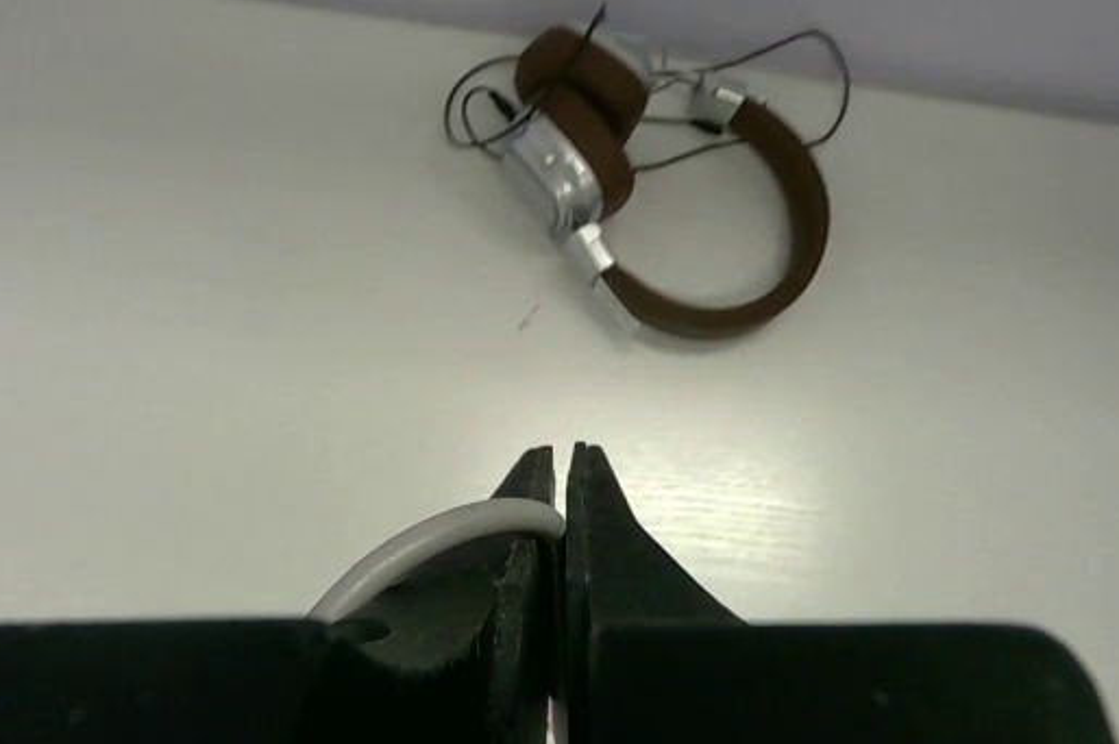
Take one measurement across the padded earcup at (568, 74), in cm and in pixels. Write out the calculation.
Actual size ≈ 7.2 cm
Edges: (520, 54), (645, 106)
Size in pixels = √((645 - 520)² + (106 - 54)²) = 135 px
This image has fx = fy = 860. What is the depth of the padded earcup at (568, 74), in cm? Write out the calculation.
Distance = focal length · actual size / size in pixels = 860 · 7.2 / 135 = 45.9 cm
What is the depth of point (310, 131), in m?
0.49
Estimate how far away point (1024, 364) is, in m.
0.49
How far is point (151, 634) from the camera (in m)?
0.03
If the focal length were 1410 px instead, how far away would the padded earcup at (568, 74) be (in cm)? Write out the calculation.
Distance = focal length · actual size / size in pixels = 1410 · 7.2 / 135 = 75.2 cm
